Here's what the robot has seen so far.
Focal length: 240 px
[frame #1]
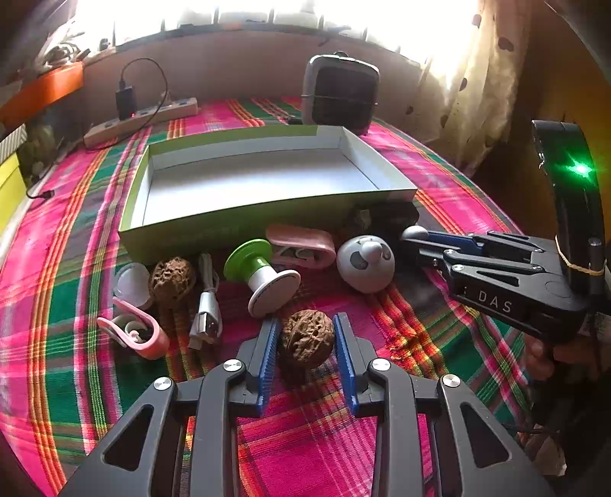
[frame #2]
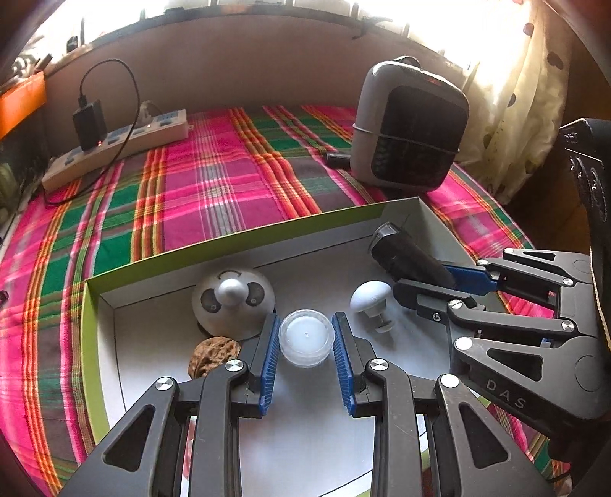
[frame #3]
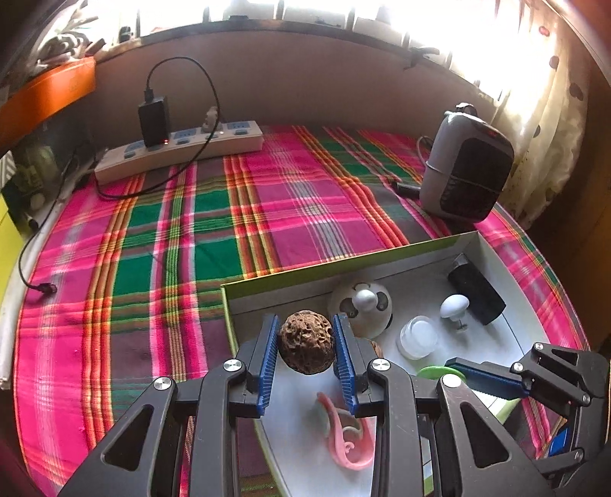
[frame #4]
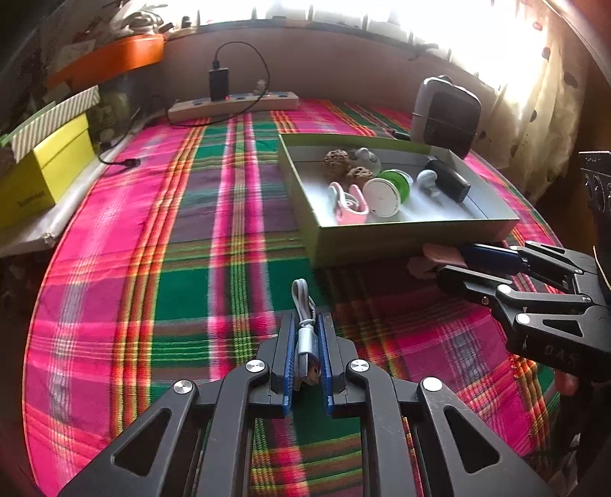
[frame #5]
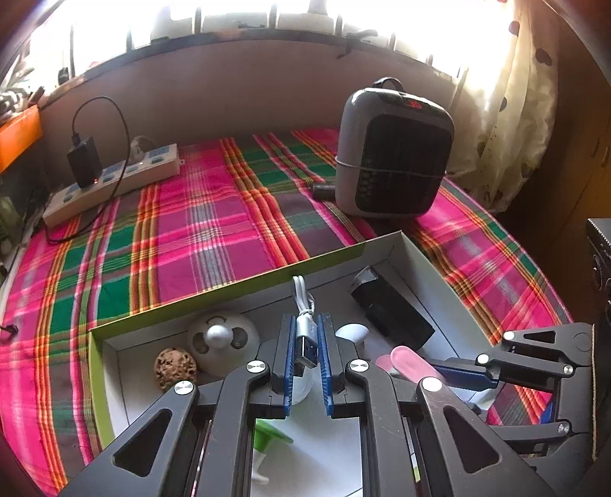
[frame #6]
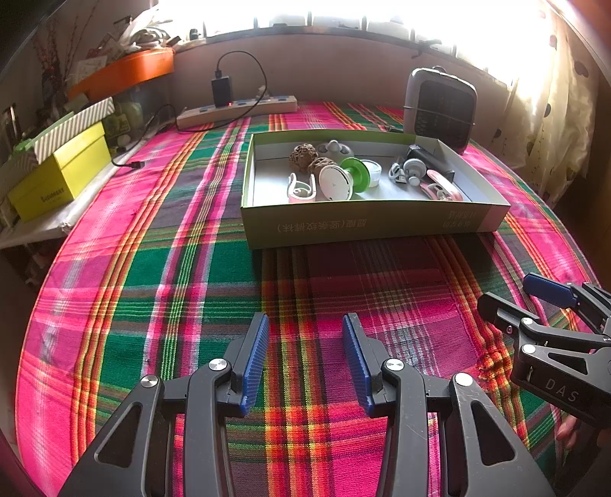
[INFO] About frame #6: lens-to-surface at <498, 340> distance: 11.3 centimeters
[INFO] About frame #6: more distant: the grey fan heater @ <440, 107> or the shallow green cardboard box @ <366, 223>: The grey fan heater
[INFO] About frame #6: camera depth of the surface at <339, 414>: 9.5 centimeters
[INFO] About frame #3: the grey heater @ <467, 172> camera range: 19.7 centimeters
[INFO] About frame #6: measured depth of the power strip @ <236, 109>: 38.4 centimeters
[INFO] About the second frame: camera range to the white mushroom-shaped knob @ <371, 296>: 12.6 centimeters
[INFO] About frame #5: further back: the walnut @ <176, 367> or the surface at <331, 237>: The surface at <331, 237>
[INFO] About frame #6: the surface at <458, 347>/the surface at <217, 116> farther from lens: The surface at <217, 116>
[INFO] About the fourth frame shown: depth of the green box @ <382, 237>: 14.1 centimeters
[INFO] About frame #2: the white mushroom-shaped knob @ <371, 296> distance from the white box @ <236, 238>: 8.0 centimeters
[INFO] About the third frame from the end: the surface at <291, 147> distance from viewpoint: 22.5 centimeters
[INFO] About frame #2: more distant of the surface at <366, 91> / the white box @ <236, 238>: The surface at <366, 91>
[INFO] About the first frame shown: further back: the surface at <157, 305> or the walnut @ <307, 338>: The surface at <157, 305>
